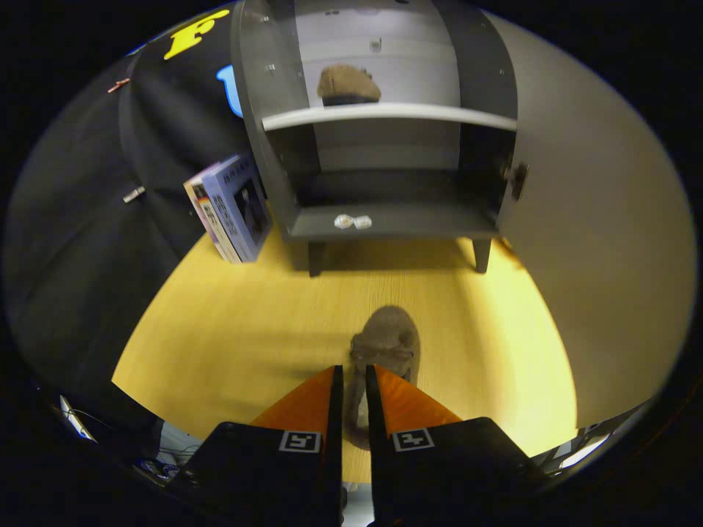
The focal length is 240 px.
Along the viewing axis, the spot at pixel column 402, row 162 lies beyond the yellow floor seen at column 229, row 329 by 19.4 cm.
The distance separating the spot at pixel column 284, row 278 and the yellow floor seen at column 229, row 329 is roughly 15.7 cm.
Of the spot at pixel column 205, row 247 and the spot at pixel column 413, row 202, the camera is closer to the spot at pixel column 413, row 202.
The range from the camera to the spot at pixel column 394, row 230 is 34.5 cm.
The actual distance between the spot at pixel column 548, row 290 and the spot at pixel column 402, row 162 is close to 50.2 cm.
